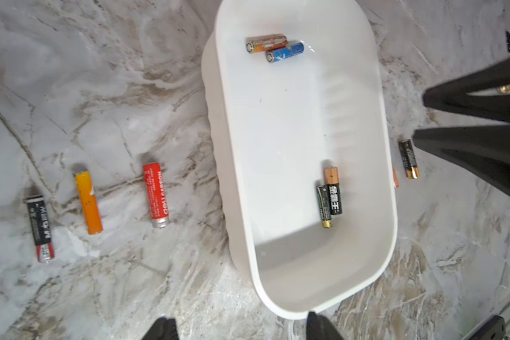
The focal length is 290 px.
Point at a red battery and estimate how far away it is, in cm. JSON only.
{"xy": [152, 174], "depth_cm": 22.6}
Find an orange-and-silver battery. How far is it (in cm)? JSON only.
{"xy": [258, 44], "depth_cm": 28.0}
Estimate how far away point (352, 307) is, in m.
0.341
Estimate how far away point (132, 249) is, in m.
0.230
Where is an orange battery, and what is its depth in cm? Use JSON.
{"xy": [84, 179], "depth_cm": 20.8}
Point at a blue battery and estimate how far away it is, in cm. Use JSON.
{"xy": [284, 53], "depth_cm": 29.0}
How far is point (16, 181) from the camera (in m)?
0.197
